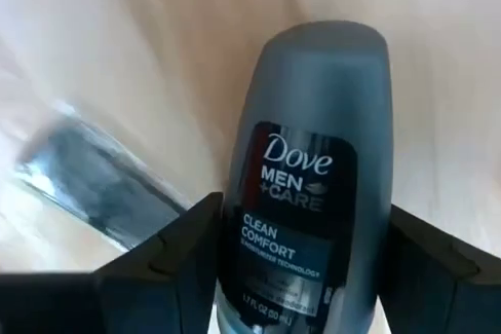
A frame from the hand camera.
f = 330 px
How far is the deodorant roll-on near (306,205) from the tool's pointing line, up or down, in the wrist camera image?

Up by 1.9cm

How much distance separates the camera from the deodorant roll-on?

Approx. 7.3cm

